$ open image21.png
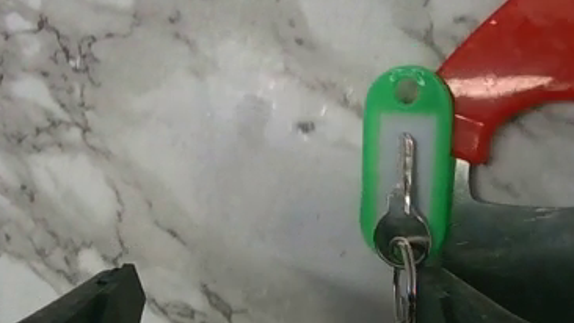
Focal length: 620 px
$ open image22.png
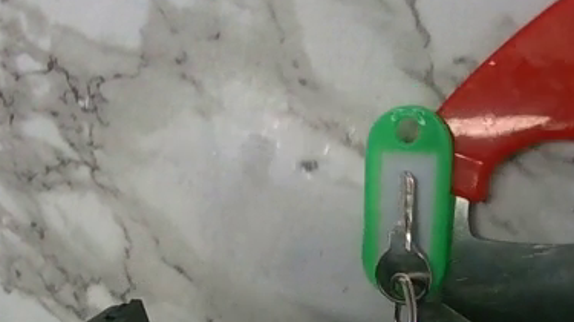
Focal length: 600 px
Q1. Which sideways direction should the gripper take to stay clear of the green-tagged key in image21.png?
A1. Left

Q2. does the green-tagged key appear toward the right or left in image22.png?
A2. Right

